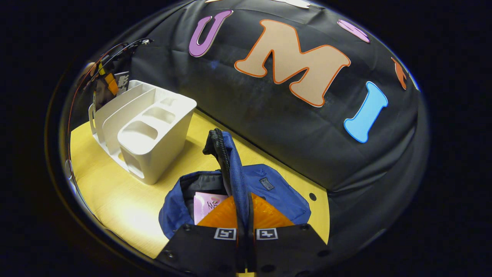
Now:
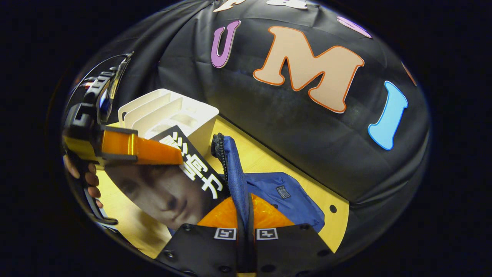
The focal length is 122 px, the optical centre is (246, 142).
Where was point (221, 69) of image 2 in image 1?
[199, 58]
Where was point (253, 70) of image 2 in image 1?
[235, 61]
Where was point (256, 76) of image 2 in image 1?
[238, 67]
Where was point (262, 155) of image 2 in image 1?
[239, 146]
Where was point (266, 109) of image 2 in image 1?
[244, 100]
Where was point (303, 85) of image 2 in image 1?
[285, 78]
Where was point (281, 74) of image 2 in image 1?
[264, 66]
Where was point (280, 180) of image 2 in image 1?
[261, 172]
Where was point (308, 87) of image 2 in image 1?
[289, 80]
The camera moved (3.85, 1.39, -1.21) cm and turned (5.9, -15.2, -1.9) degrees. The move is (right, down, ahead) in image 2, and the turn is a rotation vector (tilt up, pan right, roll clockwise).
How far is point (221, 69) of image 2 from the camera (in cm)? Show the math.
In image 1: (199, 58)
Lens distortion: too large to triangulate
Depth by eye ~ 46.9 cm
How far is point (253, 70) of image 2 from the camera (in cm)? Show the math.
In image 1: (235, 61)
Lens distortion: too large to triangulate
Depth by eye ~ 39.9 cm
